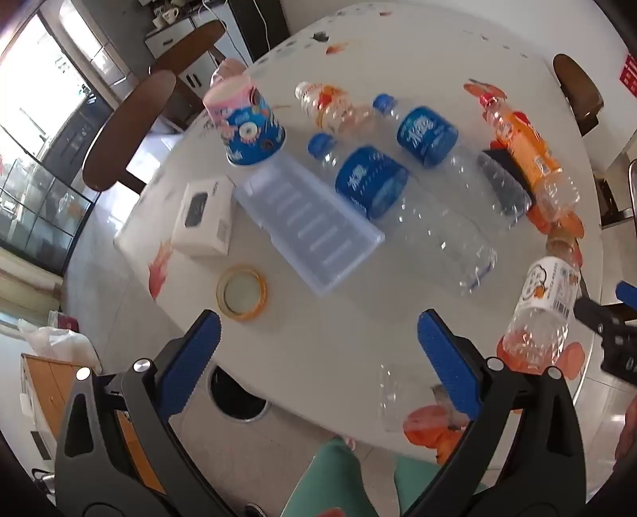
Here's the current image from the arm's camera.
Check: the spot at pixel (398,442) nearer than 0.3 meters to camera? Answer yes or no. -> Yes
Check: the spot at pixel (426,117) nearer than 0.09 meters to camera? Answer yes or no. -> No
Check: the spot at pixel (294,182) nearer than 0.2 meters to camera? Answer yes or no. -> No
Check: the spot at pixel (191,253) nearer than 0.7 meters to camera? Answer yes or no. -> Yes
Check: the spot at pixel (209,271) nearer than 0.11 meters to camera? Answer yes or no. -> No
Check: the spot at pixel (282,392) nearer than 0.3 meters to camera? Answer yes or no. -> Yes
